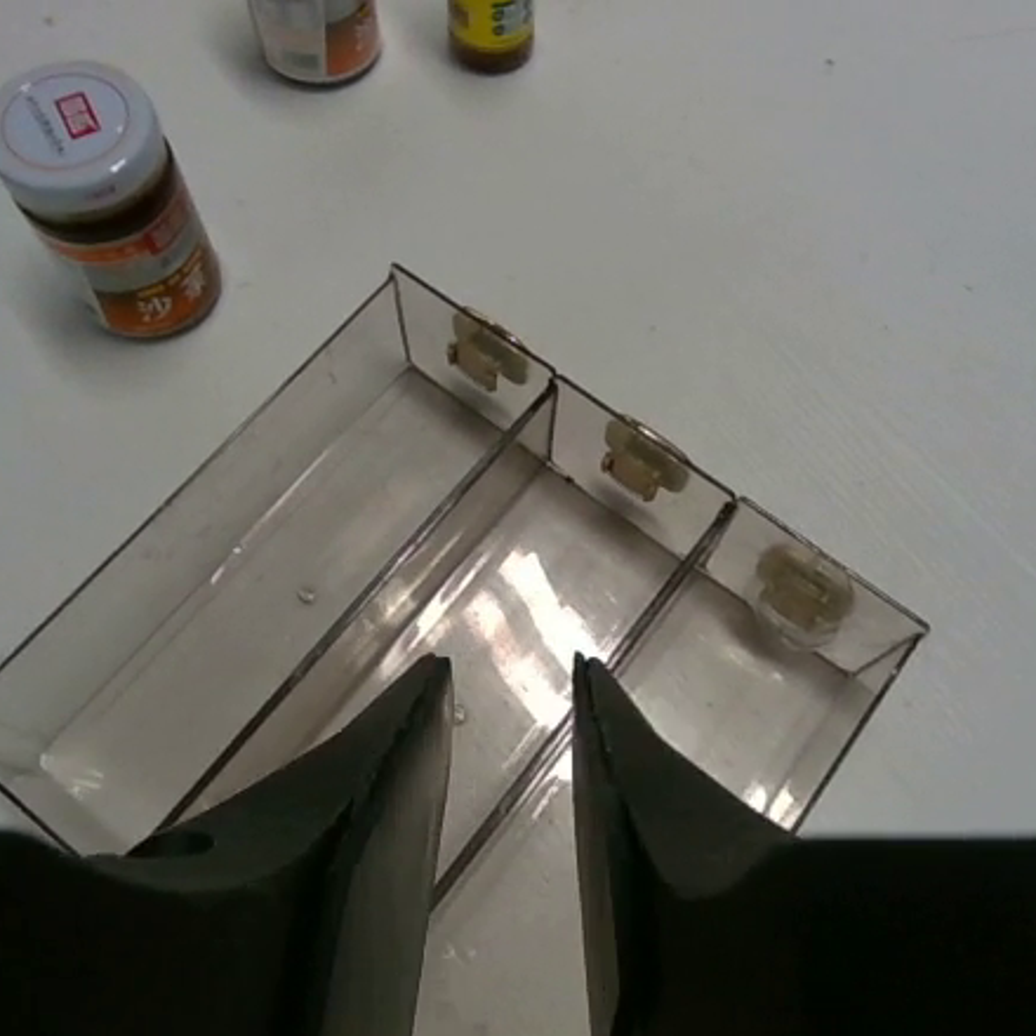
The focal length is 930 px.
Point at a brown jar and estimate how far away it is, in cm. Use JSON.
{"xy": [505, 43], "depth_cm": 45.8}
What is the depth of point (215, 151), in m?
0.448
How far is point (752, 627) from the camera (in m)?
0.378
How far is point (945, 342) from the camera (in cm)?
43.2
